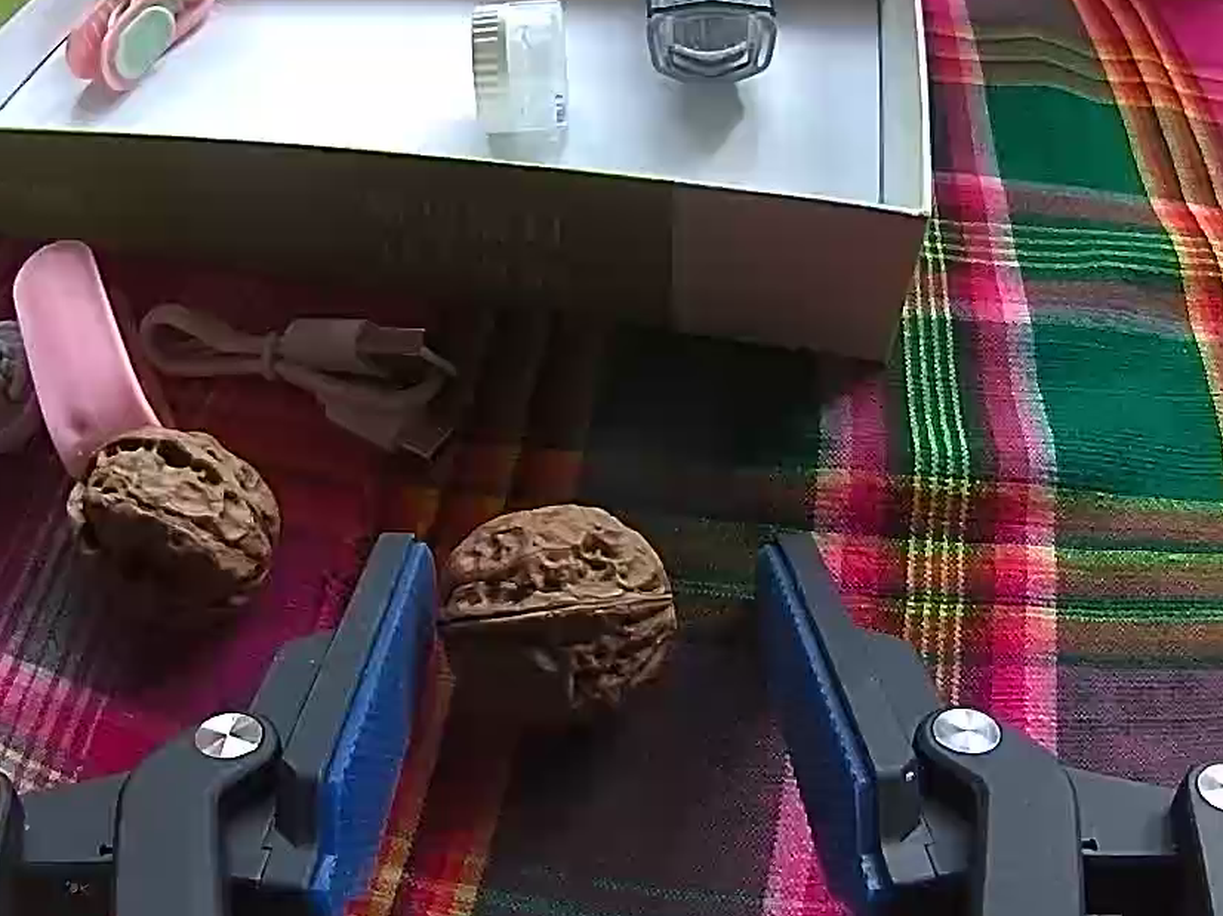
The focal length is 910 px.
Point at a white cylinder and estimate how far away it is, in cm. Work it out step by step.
Position in the image: (520, 65)
Edge pixels: (473, 79), (566, 74)
Size in pixels = √((566 - 473)² + (79 - 74)²) = 93 px
Real size ≈ 1.8 cm
Distance = focal length · real size / size in pixels = 910 · 1.8 / 93 = 17.6 cm
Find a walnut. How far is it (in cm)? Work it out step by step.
Position in the image: (555, 626)
Edge pixels: (442, 631), (676, 602)
Size in pixels = √((676 - 442)² + (631 - 602)²) = 236 px
Real size ≈ 2.9 cm
Distance = focal length · real size / size in pixels = 910 · 2.9 / 236 = 11.2 cm
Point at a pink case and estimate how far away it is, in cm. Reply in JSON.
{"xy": [83, 347], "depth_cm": 13.4}
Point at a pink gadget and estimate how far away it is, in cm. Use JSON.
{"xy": [142, 21], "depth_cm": 21.2}
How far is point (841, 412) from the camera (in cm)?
14.2
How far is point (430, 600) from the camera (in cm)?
11.4
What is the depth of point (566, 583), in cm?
10.6
